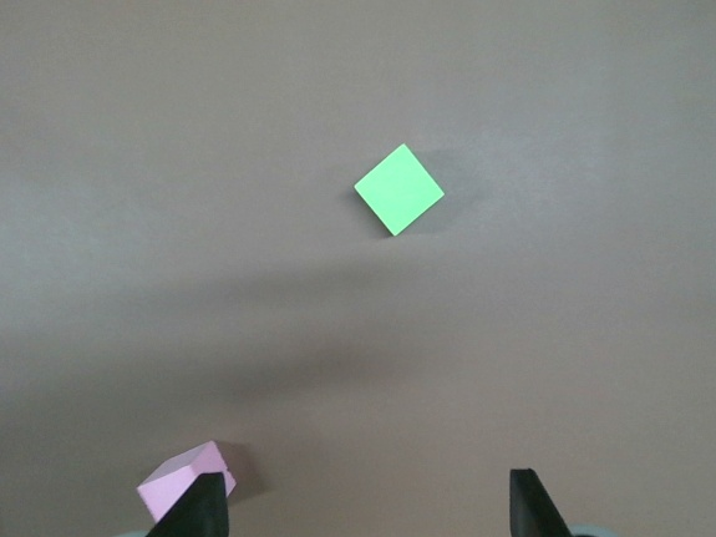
Taking error as where the robot ended minus where it should be, in image x increasing rightward: if it should be at the small matte purple foam cube near (172, 479) but ended at the green block near (400, 190), is the error negative or positive? -> Positive.
Is the small matte purple foam cube near (172, 479) most distant from the right or left edge of the photo? -> Right.
